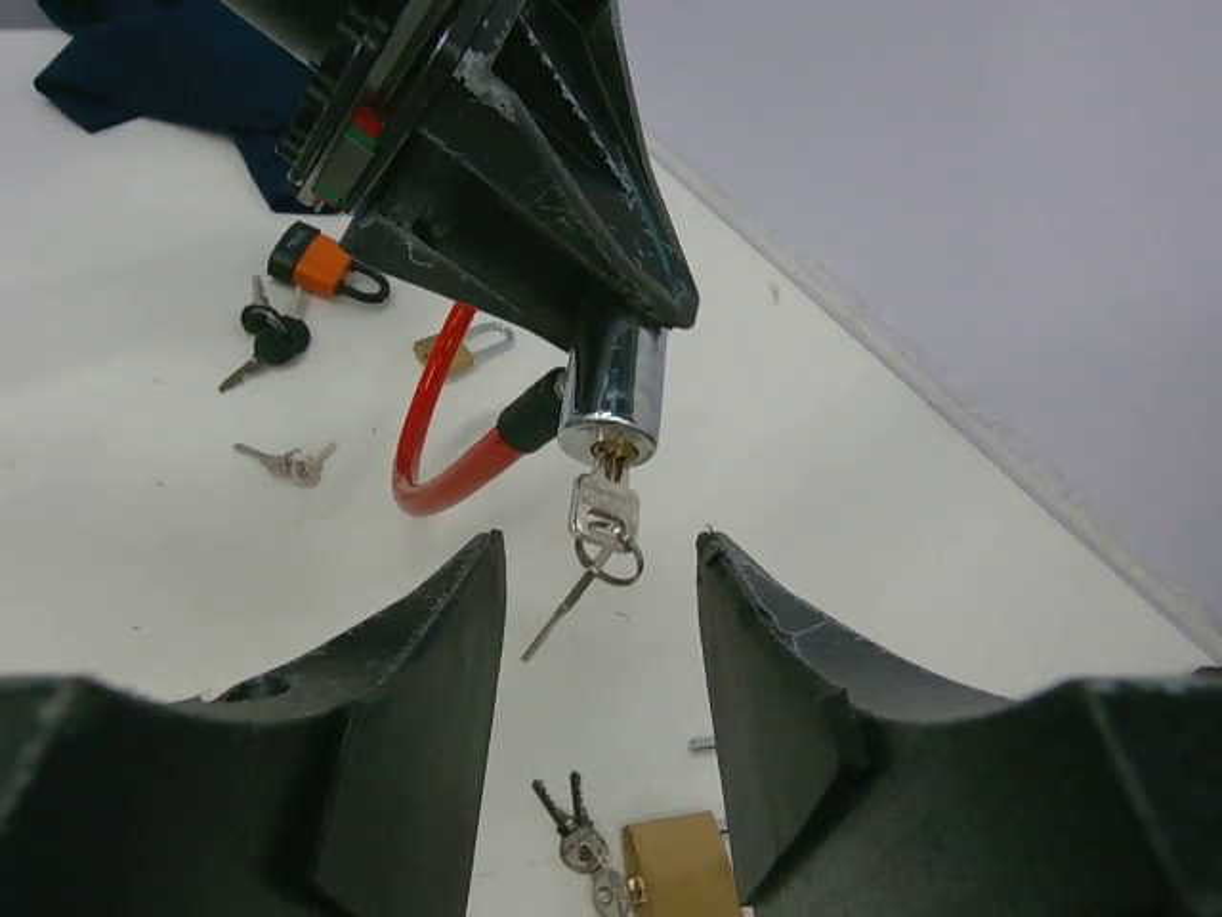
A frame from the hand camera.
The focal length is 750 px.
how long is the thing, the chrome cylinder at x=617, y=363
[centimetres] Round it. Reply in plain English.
The span of the chrome cylinder at x=617, y=363 along its longest direction is 3 centimetres.
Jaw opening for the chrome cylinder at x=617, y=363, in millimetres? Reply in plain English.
A gripper closing on the chrome cylinder at x=617, y=363 needs an opening of about 23 millimetres.
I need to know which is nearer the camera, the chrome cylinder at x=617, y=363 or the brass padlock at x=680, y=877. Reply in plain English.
Comparing the chrome cylinder at x=617, y=363 with the brass padlock at x=680, y=877, the nearer to the camera is the chrome cylinder.
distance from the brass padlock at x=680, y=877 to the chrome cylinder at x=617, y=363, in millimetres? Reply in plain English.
The segment joining the brass padlock at x=680, y=877 and the chrome cylinder at x=617, y=363 has a length of 251 millimetres.
